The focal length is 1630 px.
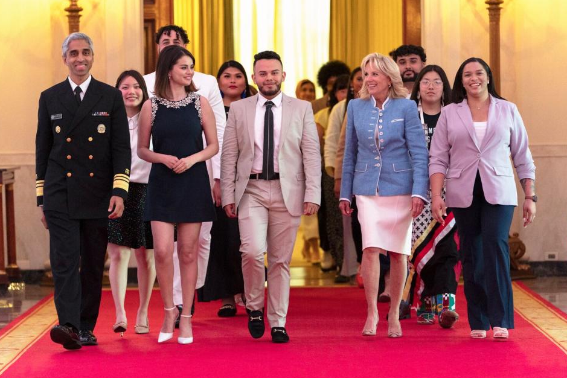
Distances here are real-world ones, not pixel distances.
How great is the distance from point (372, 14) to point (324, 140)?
1037 cm

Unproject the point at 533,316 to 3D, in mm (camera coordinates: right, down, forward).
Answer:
(1595, 815, 10420)

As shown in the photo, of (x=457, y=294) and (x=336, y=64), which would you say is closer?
(x=457, y=294)

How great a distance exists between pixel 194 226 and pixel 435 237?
180 centimetres

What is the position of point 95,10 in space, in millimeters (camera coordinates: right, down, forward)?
(-1625, -1544, 14123)

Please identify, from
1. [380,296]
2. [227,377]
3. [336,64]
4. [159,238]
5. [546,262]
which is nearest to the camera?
[227,377]

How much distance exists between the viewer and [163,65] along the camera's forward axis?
901cm

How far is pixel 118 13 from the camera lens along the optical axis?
1411 centimetres

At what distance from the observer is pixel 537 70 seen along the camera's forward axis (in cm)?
1418

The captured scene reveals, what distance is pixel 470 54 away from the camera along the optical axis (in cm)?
1417

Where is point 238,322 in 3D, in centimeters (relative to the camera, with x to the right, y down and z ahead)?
(-28, 85, 1040)

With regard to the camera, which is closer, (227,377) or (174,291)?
(227,377)

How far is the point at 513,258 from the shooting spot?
13837 millimetres

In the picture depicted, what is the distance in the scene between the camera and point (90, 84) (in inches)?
346

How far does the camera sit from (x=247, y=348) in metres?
8.72

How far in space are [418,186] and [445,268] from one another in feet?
3.59

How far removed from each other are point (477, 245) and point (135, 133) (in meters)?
2.17

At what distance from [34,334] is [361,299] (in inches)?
116

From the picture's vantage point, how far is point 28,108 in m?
14.4

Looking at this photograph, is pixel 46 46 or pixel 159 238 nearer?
pixel 159 238

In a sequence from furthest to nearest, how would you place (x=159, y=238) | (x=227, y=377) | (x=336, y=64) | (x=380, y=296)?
(x=336, y=64) > (x=380, y=296) > (x=159, y=238) > (x=227, y=377)

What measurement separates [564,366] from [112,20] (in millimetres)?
7314

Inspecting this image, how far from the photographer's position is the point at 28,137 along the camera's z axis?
14326mm
